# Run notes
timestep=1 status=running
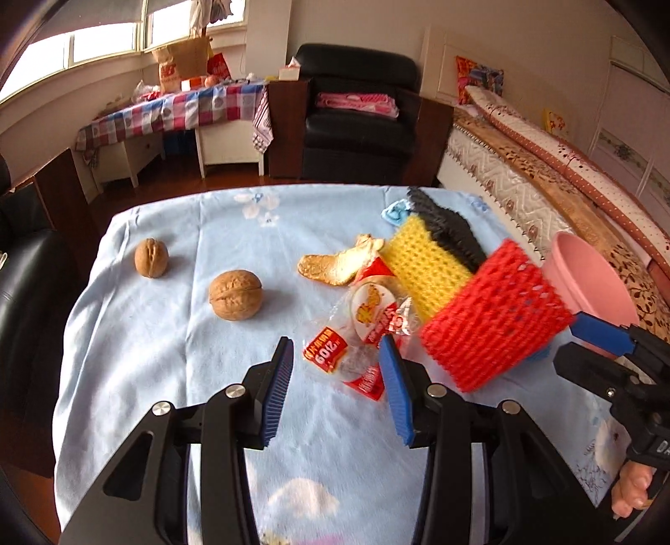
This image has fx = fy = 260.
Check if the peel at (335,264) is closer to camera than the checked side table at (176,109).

yep

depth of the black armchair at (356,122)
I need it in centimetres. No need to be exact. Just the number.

110

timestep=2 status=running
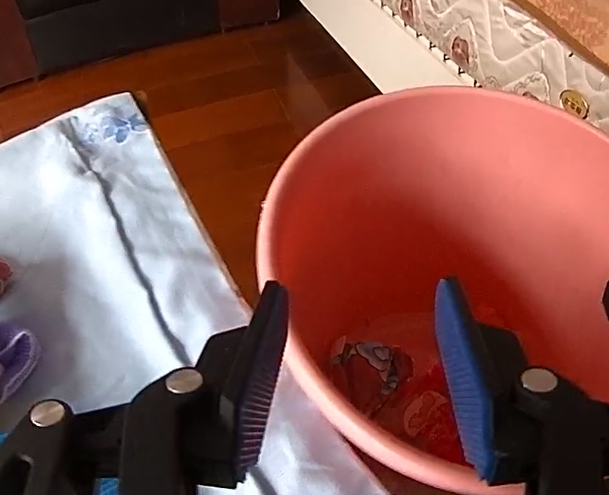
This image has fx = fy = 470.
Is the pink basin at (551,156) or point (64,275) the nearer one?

point (64,275)

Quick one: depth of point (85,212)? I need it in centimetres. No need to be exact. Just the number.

24

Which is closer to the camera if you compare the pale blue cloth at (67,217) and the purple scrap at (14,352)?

purple scrap

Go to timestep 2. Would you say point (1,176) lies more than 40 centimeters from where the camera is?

nope

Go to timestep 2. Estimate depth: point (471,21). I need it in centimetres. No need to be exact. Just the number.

59

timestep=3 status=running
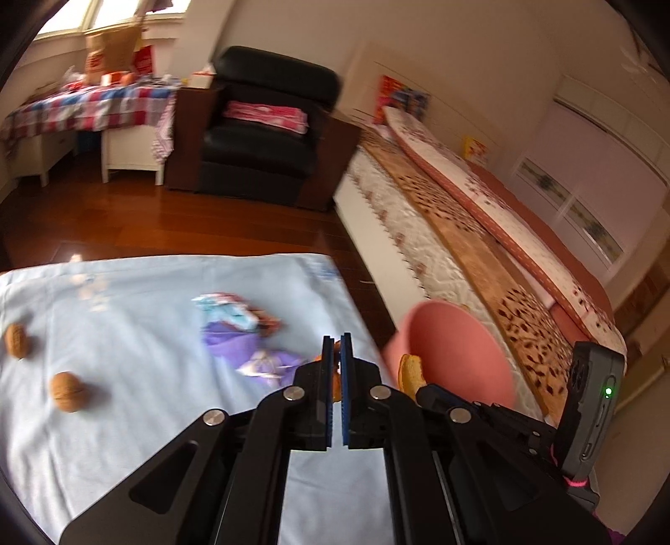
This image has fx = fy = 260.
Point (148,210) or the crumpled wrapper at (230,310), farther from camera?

point (148,210)

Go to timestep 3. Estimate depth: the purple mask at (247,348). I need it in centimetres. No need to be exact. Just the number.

22

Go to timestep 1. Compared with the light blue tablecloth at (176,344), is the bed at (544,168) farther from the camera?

yep

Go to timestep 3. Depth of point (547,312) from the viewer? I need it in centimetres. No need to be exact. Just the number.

61

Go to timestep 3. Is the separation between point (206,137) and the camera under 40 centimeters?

nope

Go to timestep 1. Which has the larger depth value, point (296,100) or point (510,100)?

point (510,100)

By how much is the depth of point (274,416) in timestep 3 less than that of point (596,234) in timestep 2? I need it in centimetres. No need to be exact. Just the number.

20

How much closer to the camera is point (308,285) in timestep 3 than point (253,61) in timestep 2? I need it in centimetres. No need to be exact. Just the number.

85

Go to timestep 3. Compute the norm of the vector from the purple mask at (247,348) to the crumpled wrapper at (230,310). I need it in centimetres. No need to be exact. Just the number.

5

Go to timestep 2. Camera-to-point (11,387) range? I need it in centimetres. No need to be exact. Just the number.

18

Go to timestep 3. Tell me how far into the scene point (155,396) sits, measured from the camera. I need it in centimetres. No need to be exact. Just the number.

17

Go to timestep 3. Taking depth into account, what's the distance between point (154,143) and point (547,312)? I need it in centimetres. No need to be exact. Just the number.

169

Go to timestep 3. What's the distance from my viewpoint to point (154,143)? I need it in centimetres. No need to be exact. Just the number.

85

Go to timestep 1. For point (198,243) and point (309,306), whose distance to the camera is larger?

point (198,243)

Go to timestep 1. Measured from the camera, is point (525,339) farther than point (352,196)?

nope

